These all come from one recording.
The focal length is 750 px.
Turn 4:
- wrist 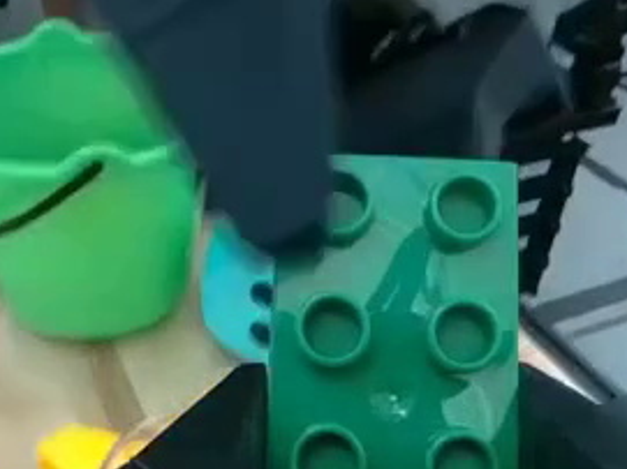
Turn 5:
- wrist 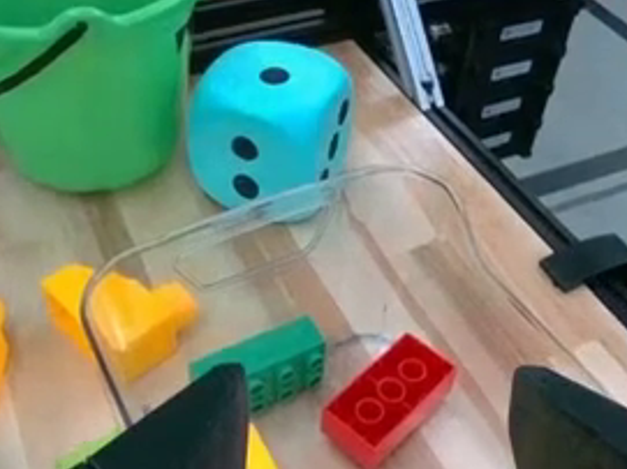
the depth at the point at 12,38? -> 368 mm.
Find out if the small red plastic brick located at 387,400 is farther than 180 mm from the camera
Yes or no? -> Yes
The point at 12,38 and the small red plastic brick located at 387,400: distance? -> 251 mm
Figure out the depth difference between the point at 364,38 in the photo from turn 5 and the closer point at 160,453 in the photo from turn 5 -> Something like 550 mm.
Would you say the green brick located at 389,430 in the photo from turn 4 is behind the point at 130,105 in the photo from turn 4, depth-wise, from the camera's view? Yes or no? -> No
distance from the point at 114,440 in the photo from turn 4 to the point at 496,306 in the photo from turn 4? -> Around 286 mm.
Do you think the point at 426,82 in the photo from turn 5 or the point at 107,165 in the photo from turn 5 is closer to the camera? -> Going with the point at 107,165 in the photo from turn 5.
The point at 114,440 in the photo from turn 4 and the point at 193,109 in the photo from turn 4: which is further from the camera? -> I'd go with the point at 114,440 in the photo from turn 4.
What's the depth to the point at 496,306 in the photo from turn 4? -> About 96 mm.
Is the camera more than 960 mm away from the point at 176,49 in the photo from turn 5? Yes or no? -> No
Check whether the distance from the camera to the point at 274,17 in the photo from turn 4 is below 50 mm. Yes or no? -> No
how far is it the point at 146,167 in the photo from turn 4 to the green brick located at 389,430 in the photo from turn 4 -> It comes to 281 mm.
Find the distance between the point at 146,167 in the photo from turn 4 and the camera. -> 353 mm from the camera.
